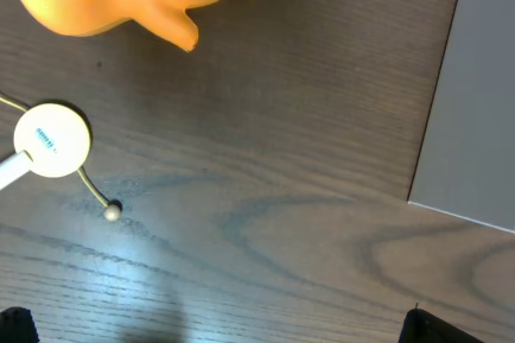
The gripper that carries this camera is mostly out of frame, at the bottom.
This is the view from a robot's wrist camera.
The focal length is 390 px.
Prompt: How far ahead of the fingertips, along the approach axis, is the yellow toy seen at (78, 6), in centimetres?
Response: 16.2cm

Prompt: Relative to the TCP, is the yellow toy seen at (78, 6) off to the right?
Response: no

